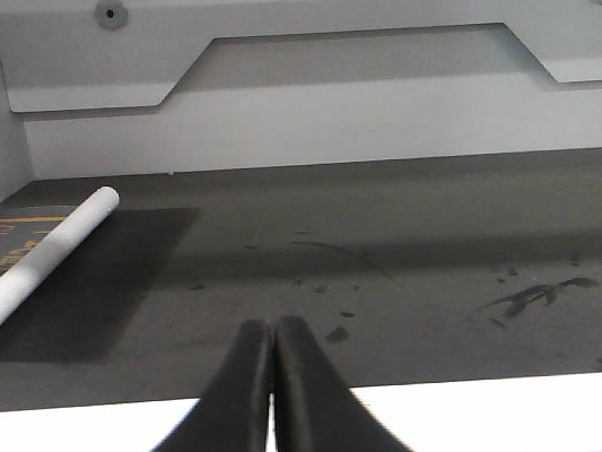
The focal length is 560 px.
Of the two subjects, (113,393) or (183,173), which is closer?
(113,393)

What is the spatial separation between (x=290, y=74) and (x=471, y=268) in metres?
0.55

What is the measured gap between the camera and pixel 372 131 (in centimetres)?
104.3

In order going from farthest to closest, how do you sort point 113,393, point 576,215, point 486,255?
point 576,215
point 486,255
point 113,393

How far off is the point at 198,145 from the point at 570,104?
0.69 metres

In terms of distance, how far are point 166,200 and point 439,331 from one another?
53.0cm

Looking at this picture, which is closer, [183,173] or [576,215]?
[576,215]

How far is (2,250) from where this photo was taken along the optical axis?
0.67 m

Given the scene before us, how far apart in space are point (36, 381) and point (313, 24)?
0.74 meters

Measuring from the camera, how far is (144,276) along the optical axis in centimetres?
58.8

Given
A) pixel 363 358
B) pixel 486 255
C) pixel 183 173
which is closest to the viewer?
pixel 363 358

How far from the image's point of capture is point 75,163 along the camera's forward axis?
101.9 centimetres

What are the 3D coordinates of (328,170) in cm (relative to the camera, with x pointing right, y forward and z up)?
(4.9, 100.7, 10.1)

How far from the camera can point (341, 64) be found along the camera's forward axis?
99.2 centimetres

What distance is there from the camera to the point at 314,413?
80 mm

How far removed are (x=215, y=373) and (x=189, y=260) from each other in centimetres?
22.8

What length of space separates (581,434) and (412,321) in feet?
0.55

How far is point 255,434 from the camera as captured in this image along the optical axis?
2.94 inches

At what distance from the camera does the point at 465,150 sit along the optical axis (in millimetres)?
1071

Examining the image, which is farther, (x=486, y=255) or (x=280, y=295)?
(x=486, y=255)

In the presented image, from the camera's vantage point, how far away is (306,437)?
73 mm

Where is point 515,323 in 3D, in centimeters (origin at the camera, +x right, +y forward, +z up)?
(17.9, 47.7, -8.2)

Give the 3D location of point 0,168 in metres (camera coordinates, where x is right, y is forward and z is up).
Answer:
(-0.496, 0.892, 0.094)
